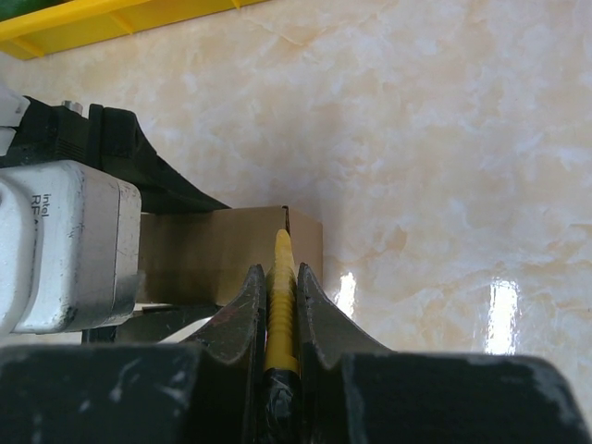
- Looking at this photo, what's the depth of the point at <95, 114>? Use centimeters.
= 14.8
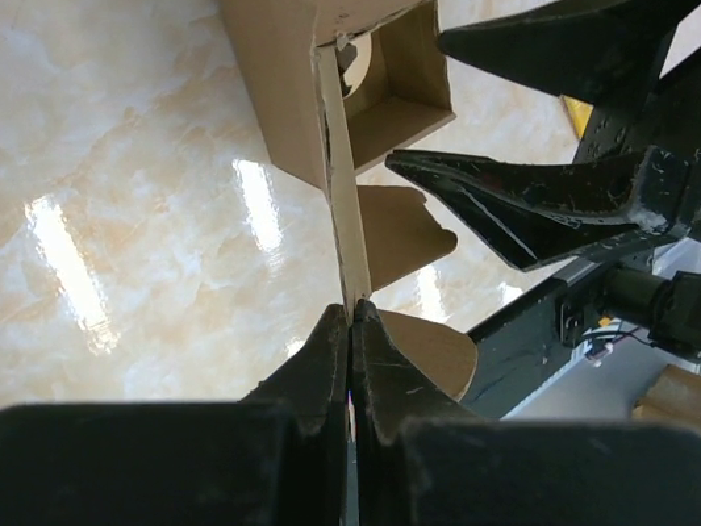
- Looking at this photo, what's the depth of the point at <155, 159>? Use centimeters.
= 27.5
